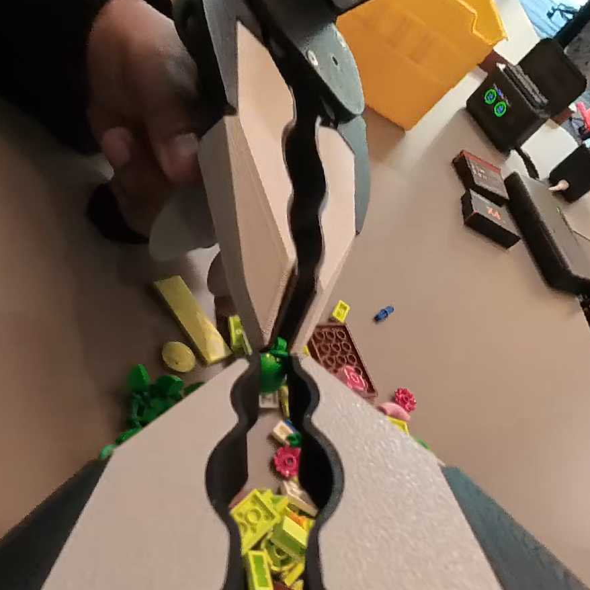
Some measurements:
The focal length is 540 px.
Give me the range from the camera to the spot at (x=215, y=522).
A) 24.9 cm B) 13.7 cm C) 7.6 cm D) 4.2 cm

C) 7.6 cm

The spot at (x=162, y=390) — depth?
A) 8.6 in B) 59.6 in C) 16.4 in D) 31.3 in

A) 8.6 in

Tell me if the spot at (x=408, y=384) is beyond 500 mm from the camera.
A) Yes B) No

B) No

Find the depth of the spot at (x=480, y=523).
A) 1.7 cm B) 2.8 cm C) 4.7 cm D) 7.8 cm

D) 7.8 cm

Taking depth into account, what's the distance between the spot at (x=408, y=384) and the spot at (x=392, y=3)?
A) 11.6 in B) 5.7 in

A) 11.6 in

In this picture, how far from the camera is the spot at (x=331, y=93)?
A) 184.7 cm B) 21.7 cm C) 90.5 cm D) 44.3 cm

B) 21.7 cm

